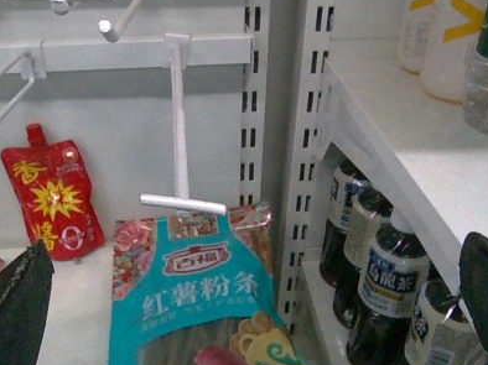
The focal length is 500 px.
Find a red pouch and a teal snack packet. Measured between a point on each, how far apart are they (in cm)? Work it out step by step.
Red pouch: pixel (55, 193), depth ≈ 59.5 cm
Teal snack packet: pixel (209, 342), depth ≈ 45.7 cm
Gap across the image ≈ 22.3 cm
Depth gap = 59.5 - 45.7 = 13.8 cm
Distance = sqrt(gap across the image^2 + depth gap^2) = sqrt(22.3^2 + 13.8^2) = 26.2 cm
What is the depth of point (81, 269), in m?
0.613
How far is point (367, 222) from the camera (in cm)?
50.7
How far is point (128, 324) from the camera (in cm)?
51.0
